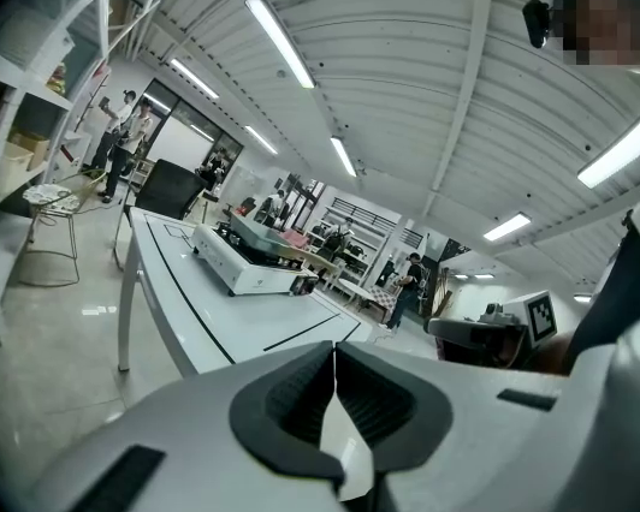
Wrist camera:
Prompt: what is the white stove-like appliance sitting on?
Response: a white table with black lines

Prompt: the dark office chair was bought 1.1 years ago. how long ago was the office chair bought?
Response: 1.1 years ago

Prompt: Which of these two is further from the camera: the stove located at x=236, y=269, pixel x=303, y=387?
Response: The stove located at x=236, y=269

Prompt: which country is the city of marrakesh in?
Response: marrakesh is in morocco.

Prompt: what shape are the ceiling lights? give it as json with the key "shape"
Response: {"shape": "long rectangle"}

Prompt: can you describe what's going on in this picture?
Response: a gripper with dark ridged fingers is at the front, near a white table with a white portable stove-like appliance on it. behind it is a bright workshop-like room with shelves, a dark office chair and several people standing around. the view is tilted and has a wide fisheye look.

